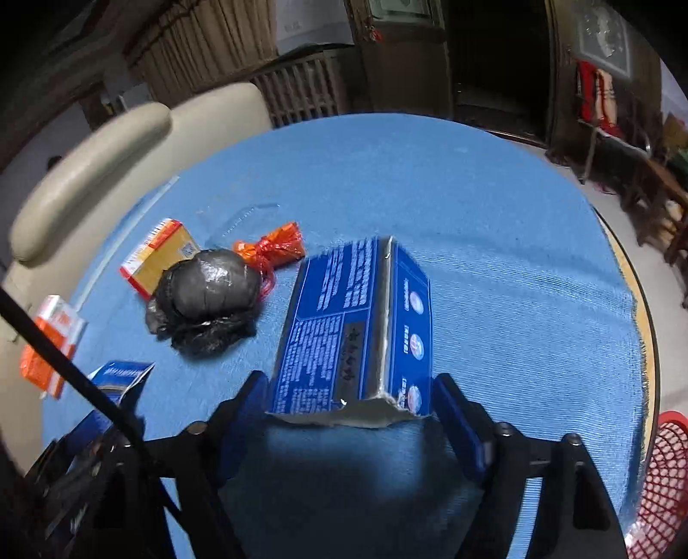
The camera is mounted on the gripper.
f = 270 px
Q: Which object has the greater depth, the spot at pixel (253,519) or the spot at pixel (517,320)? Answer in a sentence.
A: Of the two, the spot at pixel (253,519) and the spot at pixel (517,320), the farther is the spot at pixel (517,320).
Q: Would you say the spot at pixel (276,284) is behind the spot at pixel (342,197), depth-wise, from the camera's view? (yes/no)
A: no
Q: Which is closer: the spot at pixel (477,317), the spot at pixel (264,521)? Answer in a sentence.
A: Comparing the spot at pixel (477,317) with the spot at pixel (264,521), the nearer to the camera is the spot at pixel (264,521).
